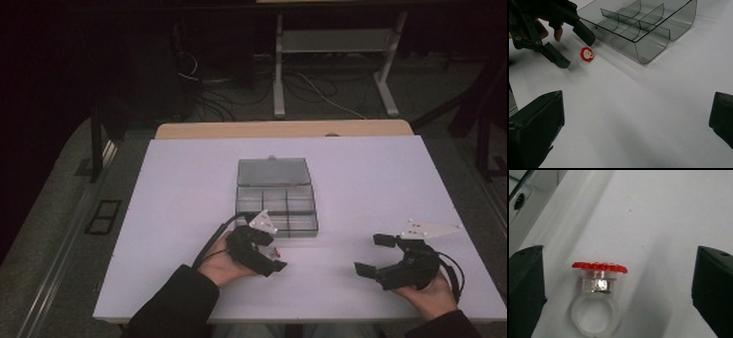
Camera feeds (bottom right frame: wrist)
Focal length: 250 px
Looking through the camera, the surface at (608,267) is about 103mm away.
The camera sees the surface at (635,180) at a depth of 145mm.
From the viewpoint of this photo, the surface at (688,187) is 152mm away.
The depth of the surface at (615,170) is 145mm.
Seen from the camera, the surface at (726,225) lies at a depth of 148mm.
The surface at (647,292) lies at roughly 124mm from the camera.
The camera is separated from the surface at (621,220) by 135mm.
